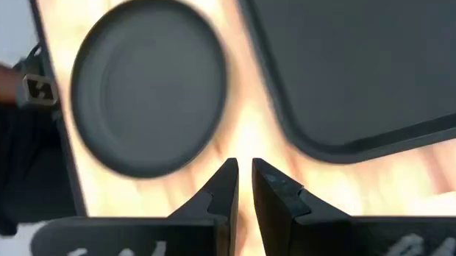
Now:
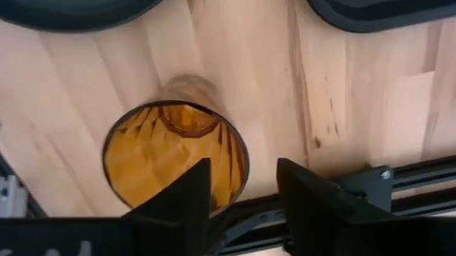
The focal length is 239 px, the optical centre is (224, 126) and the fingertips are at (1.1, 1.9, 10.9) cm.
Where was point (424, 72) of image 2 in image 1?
[440, 193]
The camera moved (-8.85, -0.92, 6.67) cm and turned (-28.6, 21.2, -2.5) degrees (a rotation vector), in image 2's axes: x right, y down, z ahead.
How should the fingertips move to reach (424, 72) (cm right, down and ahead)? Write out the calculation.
Match in image 1: (440, 193)
Lens distortion: small
Corrected for the turn = (440, 193) rotated by (28.6, -21.2, 2.5) degrees = (313, 74)
Parallax in x = 313 − 424 = -111 px
Pixels from centre = 313 − 224 = 89 px
Depth = (focal length × move right − pixels from centre × move ahead) ÷ parallax = (239 × (-8.85) − 89 × 6.67) ÷ (-111) = (-2115.15 − 593.63) ÷ (-111) = -2708.78 ÷ (-111) = 24.4 cm
Right of the camera ≈ 20.7 cm
Down from the camera ≈ -5.6 cm
Offset = (right, down, depth) − fingertips = (20.7, -5.6, 24.4) − (1.1, 1.9, 10.9) = (19.6, -7.5, 13.5) cm
Between the fingers? no
